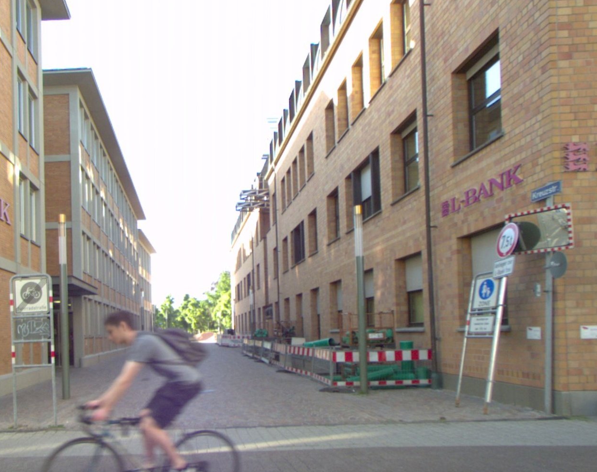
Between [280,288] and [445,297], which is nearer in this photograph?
[445,297]

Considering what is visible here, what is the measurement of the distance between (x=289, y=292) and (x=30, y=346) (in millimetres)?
17295

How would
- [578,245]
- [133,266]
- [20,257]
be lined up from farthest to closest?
1. [133,266]
2. [20,257]
3. [578,245]

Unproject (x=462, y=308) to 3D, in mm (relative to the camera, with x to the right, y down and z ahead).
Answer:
(3469, 1722, 11038)

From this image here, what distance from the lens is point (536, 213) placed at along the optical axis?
9227 mm

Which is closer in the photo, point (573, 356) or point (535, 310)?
point (573, 356)

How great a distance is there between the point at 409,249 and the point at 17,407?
11.1 metres

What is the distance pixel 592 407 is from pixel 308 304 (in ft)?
50.1

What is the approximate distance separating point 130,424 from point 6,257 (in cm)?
995

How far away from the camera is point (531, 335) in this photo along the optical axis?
895 centimetres

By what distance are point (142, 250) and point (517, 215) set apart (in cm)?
4648

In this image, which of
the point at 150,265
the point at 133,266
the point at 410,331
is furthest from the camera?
the point at 150,265

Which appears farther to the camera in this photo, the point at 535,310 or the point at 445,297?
the point at 445,297

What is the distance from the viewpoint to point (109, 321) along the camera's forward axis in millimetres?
24998

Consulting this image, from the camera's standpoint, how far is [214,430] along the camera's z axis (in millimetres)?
3187

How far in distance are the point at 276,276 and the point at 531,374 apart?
2340 cm

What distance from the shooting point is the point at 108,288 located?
25134mm

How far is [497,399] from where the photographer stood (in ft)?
31.7

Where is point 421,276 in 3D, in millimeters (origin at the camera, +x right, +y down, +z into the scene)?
(3117, 1200, 13281)

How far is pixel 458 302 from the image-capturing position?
11126 mm

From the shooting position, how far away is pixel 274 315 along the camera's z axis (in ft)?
103

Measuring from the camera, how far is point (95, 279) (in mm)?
21153

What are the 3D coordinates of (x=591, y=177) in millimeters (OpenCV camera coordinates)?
(4437, -784, 8974)
